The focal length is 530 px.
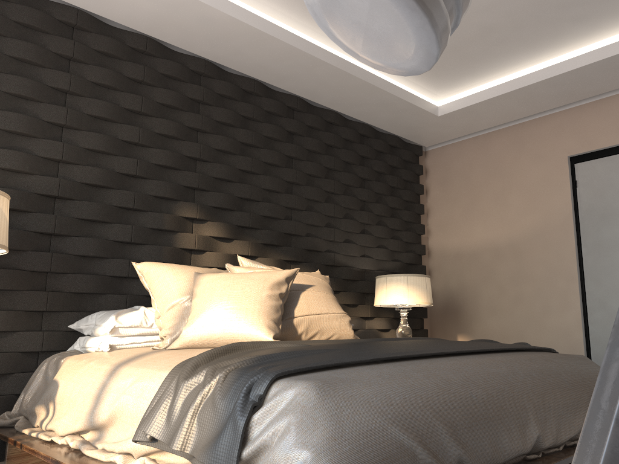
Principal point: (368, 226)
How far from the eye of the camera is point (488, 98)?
4.26 metres

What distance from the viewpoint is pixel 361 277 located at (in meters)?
4.45

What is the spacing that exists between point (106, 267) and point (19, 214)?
1.64 ft

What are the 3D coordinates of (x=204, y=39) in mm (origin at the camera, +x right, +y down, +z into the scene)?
(-1034, -1182, 3356)

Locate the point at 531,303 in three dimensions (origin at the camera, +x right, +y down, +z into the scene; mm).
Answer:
(1369, 644, 4449)

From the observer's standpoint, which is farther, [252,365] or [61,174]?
[61,174]

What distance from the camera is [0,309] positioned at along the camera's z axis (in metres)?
2.58

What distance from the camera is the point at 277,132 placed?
3.95 m

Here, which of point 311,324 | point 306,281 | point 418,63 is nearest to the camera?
point 418,63

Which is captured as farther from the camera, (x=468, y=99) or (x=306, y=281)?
(x=468, y=99)

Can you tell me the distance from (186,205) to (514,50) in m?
2.55

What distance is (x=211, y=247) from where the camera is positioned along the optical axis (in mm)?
3449

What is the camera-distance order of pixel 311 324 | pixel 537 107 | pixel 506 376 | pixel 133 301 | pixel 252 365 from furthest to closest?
pixel 537 107, pixel 133 301, pixel 311 324, pixel 506 376, pixel 252 365

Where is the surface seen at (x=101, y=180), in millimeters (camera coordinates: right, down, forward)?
(-1487, -259, 2971)

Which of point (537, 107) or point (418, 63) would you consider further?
point (537, 107)

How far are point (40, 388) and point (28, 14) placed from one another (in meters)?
1.93

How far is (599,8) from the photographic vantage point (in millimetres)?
3367

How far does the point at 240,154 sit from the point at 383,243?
1.58 metres

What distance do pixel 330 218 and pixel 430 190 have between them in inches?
57.2

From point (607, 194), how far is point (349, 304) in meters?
2.22

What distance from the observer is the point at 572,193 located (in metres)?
4.36

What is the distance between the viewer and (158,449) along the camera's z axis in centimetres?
160

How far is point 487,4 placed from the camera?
332 cm
